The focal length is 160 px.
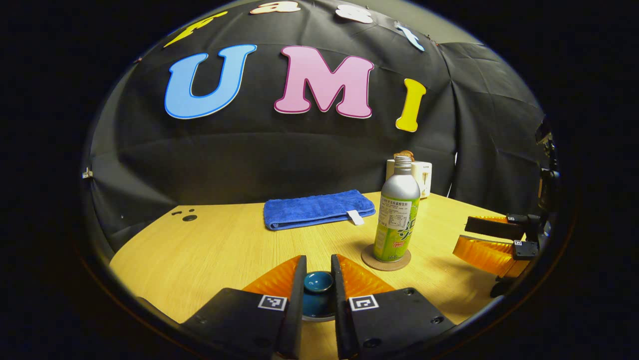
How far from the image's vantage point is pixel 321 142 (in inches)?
21.97

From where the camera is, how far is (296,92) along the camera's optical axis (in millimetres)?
442

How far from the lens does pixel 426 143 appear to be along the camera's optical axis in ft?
2.268

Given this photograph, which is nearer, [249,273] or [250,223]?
[249,273]

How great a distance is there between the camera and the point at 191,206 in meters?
0.506

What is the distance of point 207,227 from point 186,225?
0.086 m

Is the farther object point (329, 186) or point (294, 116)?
point (329, 186)

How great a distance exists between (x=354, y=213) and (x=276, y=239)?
23.6 centimetres

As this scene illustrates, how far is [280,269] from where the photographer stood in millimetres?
111

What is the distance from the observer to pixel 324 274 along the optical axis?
4.50 inches

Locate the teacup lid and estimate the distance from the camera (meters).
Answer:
(318, 281), 0.105 meters

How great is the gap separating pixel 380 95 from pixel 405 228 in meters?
0.592

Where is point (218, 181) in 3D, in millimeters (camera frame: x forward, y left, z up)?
(498, 363, 8)

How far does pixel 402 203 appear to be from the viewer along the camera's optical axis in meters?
0.194

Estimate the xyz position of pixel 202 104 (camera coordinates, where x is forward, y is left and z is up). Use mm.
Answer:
(351, 375, 290)

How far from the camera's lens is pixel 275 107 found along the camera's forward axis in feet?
1.473

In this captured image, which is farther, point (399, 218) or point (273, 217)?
point (273, 217)

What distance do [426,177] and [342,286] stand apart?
61.2 cm
